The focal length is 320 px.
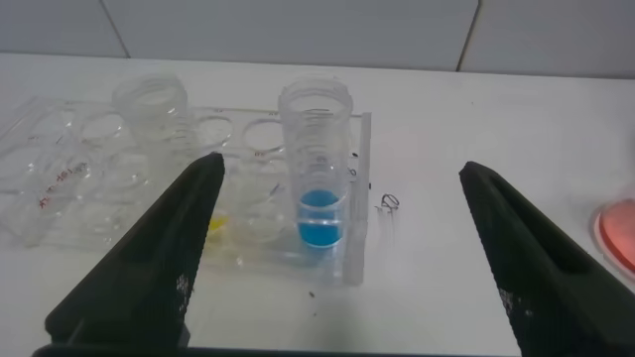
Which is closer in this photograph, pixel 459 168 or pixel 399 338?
pixel 399 338

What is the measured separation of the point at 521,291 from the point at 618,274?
188mm

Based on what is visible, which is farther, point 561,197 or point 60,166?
point 60,166

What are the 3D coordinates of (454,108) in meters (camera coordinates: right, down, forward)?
(0.139, -0.073, 0.319)

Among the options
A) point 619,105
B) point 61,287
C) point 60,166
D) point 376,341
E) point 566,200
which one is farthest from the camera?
point 619,105

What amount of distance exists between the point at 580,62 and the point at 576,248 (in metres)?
0.363

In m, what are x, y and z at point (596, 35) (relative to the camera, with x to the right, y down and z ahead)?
(0.276, -0.144, 0.313)

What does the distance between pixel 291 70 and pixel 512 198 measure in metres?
0.318

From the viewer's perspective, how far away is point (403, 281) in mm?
205

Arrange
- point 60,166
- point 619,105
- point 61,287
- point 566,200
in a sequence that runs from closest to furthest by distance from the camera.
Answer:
point 61,287, point 566,200, point 60,166, point 619,105

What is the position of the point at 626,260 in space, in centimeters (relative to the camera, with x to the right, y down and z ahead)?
(20.1, 5.1, 20.6)

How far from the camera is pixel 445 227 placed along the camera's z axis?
23.0cm

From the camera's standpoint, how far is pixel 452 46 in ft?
1.114

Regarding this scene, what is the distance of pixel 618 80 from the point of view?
34.1cm

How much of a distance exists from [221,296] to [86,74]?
0.346 metres

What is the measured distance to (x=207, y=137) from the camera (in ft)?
0.997

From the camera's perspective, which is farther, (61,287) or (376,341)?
(61,287)

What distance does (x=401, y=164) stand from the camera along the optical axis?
0.272m

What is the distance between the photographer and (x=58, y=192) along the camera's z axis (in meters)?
0.264

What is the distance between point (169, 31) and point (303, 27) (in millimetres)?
155

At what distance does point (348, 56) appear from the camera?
0.362 metres

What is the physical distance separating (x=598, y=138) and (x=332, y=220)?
274 millimetres

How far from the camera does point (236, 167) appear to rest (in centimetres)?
27.2
